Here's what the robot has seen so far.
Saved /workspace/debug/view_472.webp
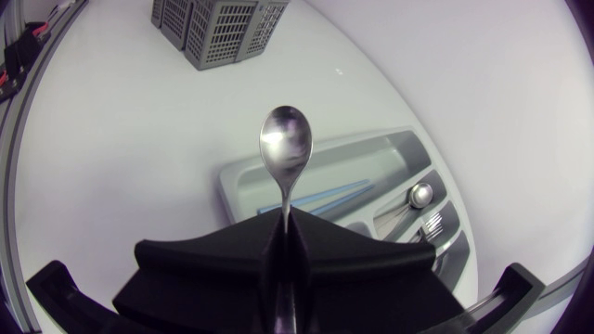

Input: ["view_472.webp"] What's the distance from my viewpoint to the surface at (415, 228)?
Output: Roughly 25.9 cm from the viewpoint.
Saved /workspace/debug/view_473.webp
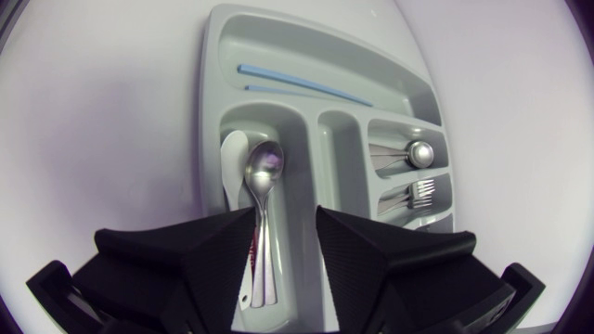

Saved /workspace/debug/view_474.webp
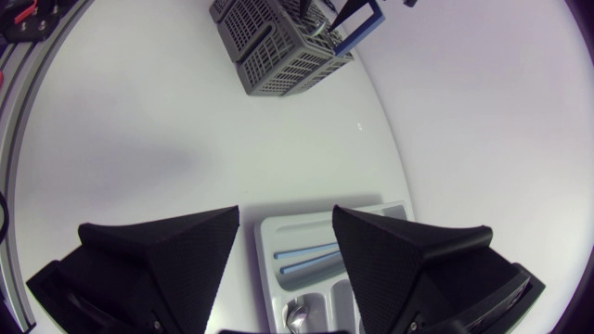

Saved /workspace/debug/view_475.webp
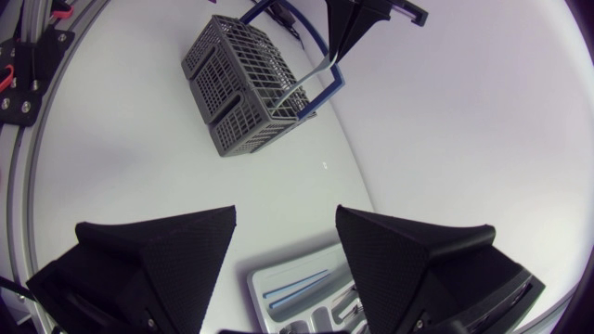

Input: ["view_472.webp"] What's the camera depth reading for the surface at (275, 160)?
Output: 10.0 cm or so.
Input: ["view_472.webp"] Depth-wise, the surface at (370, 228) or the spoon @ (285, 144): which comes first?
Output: Closer: the spoon @ (285, 144)
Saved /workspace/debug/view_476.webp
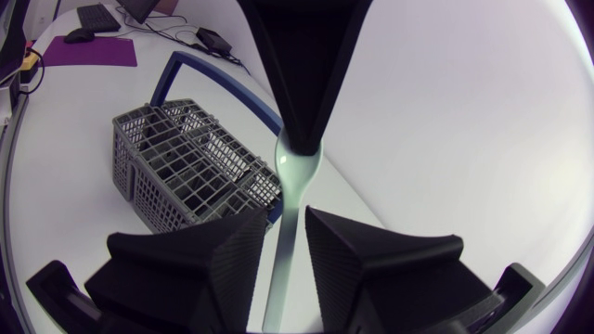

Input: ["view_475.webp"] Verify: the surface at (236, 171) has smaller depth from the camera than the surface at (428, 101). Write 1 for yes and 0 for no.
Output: 1
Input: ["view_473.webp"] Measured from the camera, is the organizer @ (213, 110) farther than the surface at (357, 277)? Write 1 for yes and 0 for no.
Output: 1
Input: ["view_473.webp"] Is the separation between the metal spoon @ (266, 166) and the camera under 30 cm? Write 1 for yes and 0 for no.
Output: 1
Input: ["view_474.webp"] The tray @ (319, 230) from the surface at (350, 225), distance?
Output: About 21.1 cm.
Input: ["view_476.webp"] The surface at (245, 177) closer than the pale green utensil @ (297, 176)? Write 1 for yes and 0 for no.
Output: 0
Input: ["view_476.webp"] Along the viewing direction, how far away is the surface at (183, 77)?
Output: The camera is 57.9 cm from the surface at (183, 77).
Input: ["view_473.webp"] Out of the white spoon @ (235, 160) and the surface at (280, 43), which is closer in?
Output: That would be the white spoon @ (235, 160).
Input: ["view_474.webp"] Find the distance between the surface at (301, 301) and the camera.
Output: Somewhere near 21.4 cm.
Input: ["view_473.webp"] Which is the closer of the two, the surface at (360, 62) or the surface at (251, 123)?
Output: That's the surface at (251, 123).
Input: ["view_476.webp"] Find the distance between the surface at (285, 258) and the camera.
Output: Roughly 9.2 cm.
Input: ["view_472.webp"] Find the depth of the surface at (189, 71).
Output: That's 26.3 cm.
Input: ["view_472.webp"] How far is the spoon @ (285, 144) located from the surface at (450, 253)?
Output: Straight line: 39.2 cm.
